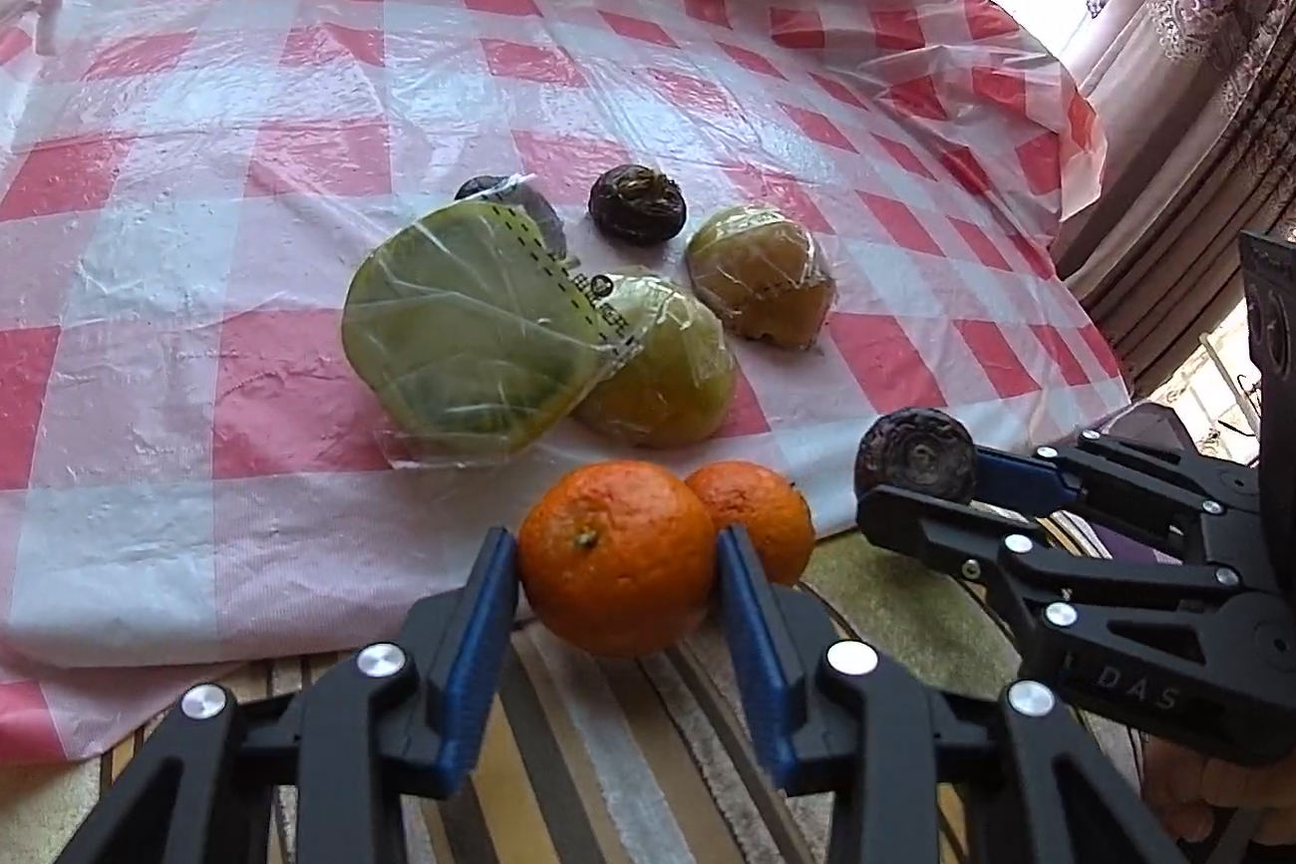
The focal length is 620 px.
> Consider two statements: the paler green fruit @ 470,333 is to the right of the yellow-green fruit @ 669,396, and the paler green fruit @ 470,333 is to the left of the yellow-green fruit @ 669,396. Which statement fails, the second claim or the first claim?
the first claim
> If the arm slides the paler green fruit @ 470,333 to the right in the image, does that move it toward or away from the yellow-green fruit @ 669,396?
toward
